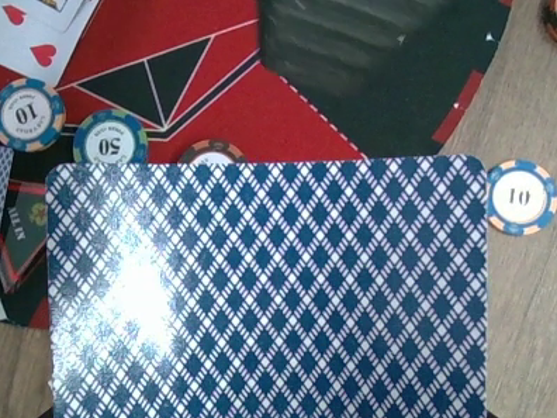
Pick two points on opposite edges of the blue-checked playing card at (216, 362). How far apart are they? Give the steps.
Actual size ≈ 5.7 cm
Edges: (54, 366), (485, 357)
Size in pixels = √((485 − 54)² + (366 − 357)²) = 431 px
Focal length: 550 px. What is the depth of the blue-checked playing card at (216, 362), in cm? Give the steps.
Depth = focal length × actual size / size in pixels = 550 × 5.7 / 431 = 7.3 cm
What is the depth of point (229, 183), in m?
0.07
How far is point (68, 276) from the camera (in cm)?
7.3
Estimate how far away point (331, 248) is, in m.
0.07
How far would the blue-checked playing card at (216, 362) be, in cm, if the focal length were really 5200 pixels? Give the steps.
Depth = focal length × actual size / size in pixels = 5200 × 5.7 / 431 = 68.8 cm
